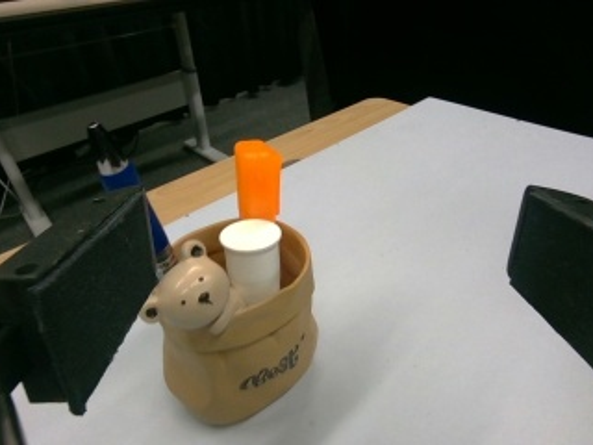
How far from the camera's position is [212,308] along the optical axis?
15.2 centimetres

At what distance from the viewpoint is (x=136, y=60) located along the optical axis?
1.939 metres

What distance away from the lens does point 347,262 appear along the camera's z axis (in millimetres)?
304

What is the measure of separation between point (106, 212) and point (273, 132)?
2.051 meters

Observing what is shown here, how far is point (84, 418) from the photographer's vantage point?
0.705ft

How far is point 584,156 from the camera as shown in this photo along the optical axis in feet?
1.354

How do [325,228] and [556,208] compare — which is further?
[325,228]

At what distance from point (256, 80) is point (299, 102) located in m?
0.322

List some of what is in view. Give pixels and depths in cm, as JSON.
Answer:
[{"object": "white tube", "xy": [251, 256], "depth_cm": 16.7}, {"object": "blue pen", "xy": [121, 177], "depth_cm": 13.6}, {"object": "tan bag-shaped pot", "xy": [245, 358], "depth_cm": 18.0}, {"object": "orange marker", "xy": [256, 180], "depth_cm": 18.4}]

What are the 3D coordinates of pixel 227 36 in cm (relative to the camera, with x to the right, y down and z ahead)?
(-38.3, -103.1, 222.6)

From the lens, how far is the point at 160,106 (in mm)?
1724

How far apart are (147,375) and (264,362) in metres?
0.089

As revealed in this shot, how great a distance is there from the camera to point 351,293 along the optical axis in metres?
0.279

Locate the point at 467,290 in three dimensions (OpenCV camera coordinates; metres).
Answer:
(0.118, 0.047, 0.274)

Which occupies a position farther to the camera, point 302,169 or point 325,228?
point 302,169

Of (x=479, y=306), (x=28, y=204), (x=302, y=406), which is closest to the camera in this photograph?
(x=302, y=406)

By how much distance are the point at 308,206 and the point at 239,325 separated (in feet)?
0.684

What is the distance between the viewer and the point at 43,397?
0.065 meters
